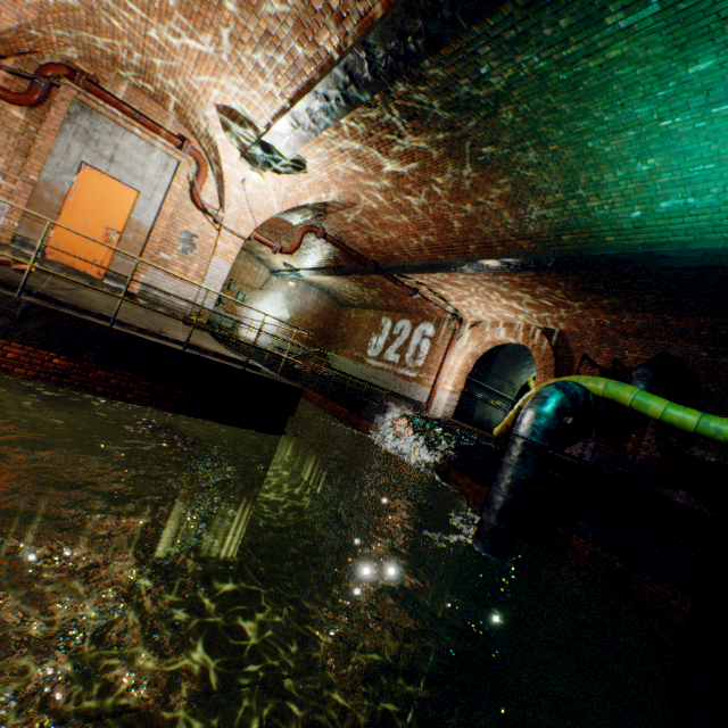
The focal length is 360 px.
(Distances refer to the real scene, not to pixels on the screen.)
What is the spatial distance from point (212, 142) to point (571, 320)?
10.5m

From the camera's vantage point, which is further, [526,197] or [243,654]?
[243,654]

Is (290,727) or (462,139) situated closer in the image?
(462,139)

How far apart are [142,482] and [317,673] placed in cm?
525

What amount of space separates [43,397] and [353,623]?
8.35m

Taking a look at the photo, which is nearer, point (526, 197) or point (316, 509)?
point (526, 197)

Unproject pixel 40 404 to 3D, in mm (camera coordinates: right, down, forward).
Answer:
(-5404, 674, 6078)

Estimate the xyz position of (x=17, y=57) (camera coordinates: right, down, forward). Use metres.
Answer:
(-6.41, -5.67, 6.73)

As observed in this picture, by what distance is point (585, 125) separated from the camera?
464 centimetres

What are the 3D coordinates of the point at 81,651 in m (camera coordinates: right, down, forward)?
(-4.54, 4.61, 5.84)

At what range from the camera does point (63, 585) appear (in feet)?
21.0

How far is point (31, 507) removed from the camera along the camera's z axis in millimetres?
6262

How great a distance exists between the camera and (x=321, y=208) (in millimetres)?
9922

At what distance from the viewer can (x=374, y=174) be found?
295 inches

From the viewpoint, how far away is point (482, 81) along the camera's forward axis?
173 inches

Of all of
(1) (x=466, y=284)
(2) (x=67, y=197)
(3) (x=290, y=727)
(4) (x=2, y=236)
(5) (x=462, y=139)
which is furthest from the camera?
(1) (x=466, y=284)

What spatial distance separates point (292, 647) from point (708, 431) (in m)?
8.75

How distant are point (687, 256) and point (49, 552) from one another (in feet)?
38.6

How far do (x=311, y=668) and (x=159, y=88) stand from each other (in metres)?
12.1

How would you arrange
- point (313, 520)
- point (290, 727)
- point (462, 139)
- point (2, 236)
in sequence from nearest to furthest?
point (462, 139)
point (290, 727)
point (2, 236)
point (313, 520)

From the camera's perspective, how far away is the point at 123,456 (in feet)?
22.6

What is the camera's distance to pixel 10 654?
212 inches

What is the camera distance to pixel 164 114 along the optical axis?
26.6ft
